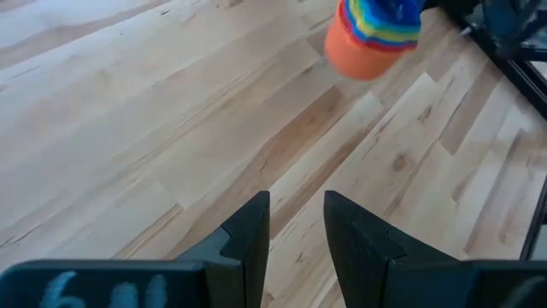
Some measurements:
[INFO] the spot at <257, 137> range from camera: 344 millimeters
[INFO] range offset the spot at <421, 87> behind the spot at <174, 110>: 168 millimeters
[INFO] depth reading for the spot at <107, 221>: 262 millimeters
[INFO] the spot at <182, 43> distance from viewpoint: 348 millimeters
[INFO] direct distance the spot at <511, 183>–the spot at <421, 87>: 237 millimeters
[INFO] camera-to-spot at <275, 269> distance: 302 millimeters
